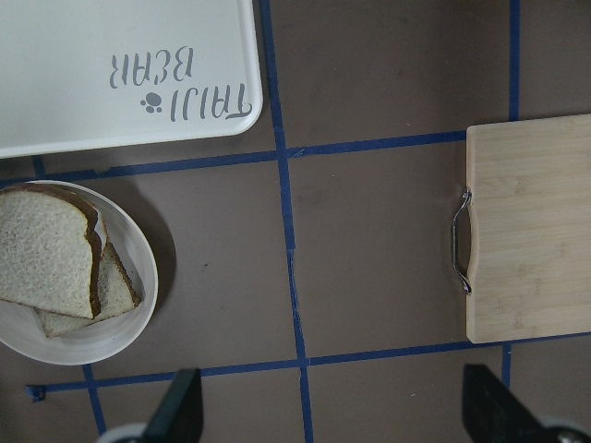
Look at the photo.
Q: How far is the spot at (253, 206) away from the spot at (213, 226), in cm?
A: I get 4.8 centimeters.
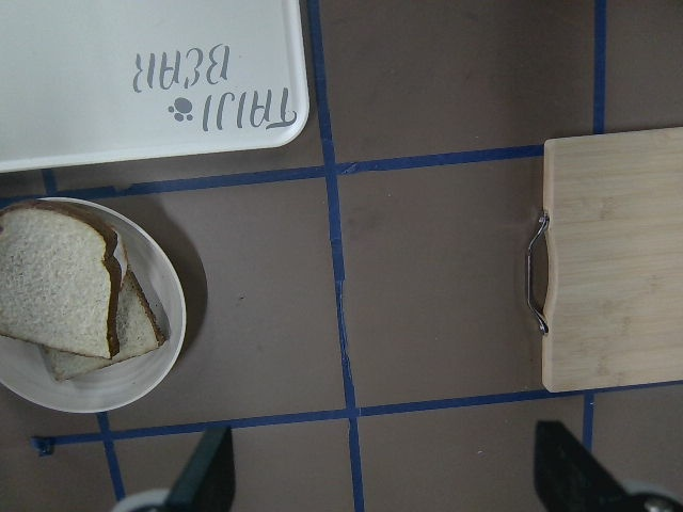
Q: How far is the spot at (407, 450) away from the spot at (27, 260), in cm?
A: I get 39.2 centimeters.
